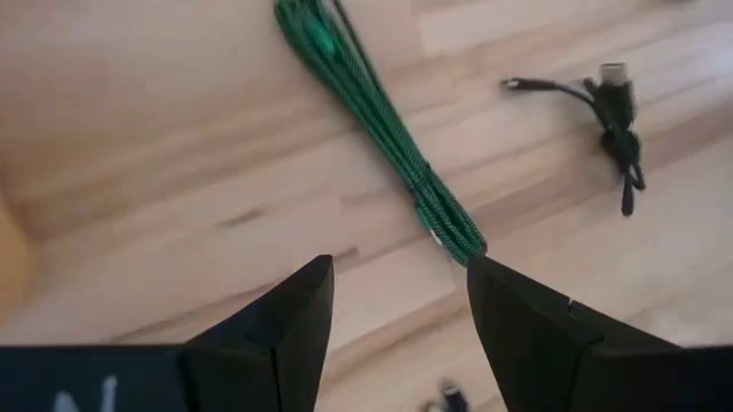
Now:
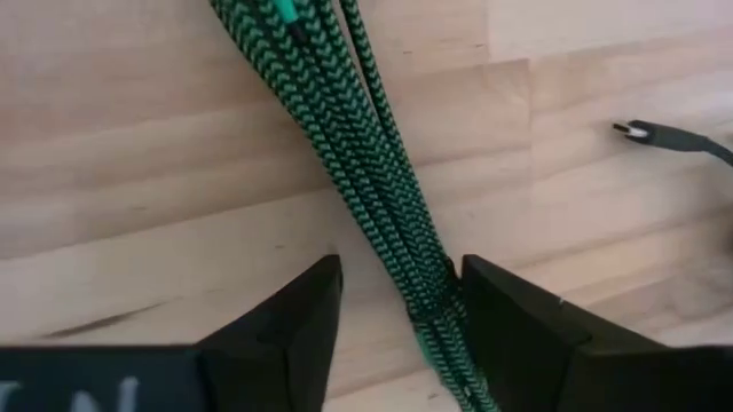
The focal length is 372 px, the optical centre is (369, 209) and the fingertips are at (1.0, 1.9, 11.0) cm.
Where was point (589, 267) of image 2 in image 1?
[502, 170]
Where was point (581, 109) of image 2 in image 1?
[481, 76]
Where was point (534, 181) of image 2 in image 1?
[462, 119]
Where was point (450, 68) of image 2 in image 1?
[407, 63]
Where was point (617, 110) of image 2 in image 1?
[502, 74]
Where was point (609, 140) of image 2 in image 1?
[501, 91]
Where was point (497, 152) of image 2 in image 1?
[439, 105]
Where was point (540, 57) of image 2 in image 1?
[451, 52]
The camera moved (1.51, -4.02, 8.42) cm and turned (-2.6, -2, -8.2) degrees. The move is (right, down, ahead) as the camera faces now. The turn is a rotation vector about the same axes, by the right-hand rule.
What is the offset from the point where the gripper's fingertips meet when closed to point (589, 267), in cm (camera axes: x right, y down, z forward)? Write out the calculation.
In image 1: (502, 170)
Lens distortion: small
Corrected for the turn = (502, 170) rotated by (2.6, 2, 8.2) degrees = (523, 173)
Shift in y = 173 - 267 = -94 px
Pixels from centre = 173 - 209 = -36 px
Depth = (focal length · move down - pixels from centre · move ahead) / shift = (372 · (-4.02) - (-36) · 8.42) / (-94) = (-1495.44 - (-303.12)) / (-94) = -1192.32 / (-94) = 12.7 cm
Right of the camera = (x - centre x) · depth / focal length = (589 - 369) · 12.7 / 372 = 7.5 cm
Down from the camera = (y - centre y) · depth / focal length = (267 - 209) · 12.7 / 372 = 2.0 cm
Offset = (right, down, depth) - fingertips = (7.5, 2.0, 12.7) - (1.0, 1.9, 11.0) = (6.5, 0.1, 1.7) cm
Would closing now pinch that exact spot? no
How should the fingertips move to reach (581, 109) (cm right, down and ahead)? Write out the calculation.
In image 1: (481, 76)
Lens distortion: small
Corrected for the turn = (481, 76) rotated by (2.6, 2, 8.2) degrees = (517, 74)
Shift in x = 517 - 581 = -64 px
Pixels from centre = 517 - 369 = 148 px
Depth = (focal length · move right - pixels from centre · move ahead) / shift = (372 · 1.51 - 148 · 8.42) / (-64) = (561.72 - 1246.16) / (-64) = -684.44 / (-64) = 10.7 cm
Right of the camera = (x - centre x) · depth / focal length = (581 - 369) · 10.7 / 372 = 6.1 cm
Down from the camera = (y - centre y) · depth / focal length = (109 - 209) · 10.7 / 372 = -2.9 cm
Offset = (right, down, depth) - fingertips = (6.1, -2.9, 10.7) - (1.0, 1.9, 11.0) = (5.1, -4.8, -0.3) cm
Would closing now pinch that exact spot? no
